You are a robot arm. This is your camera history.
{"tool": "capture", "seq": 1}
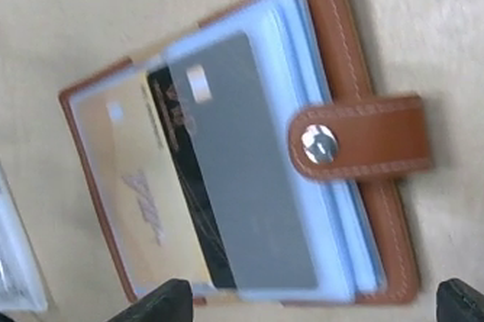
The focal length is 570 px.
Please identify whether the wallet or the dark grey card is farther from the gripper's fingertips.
dark grey card
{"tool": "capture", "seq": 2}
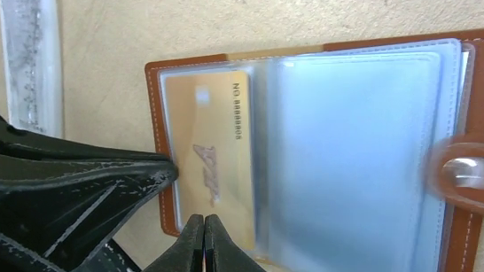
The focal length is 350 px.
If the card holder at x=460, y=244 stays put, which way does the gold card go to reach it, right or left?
right
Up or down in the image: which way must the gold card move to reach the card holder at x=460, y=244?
down
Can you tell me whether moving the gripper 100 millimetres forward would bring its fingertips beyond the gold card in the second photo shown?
yes
